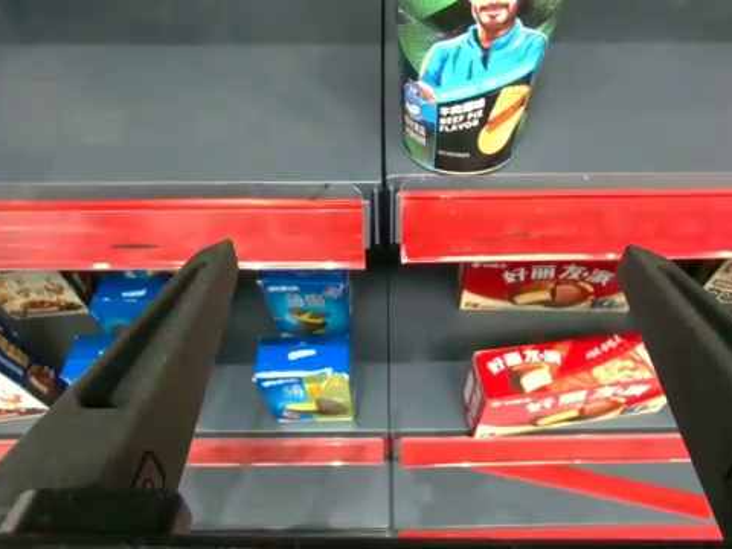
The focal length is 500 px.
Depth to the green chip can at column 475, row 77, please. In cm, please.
23.5 cm
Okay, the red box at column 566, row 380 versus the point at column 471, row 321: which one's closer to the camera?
the red box at column 566, row 380
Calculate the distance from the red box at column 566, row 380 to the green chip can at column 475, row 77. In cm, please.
40.6 cm
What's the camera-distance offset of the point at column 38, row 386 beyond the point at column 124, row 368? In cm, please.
51.2 cm
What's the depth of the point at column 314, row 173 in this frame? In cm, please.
27.3 cm
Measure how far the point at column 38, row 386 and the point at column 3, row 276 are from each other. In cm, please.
15.6 cm
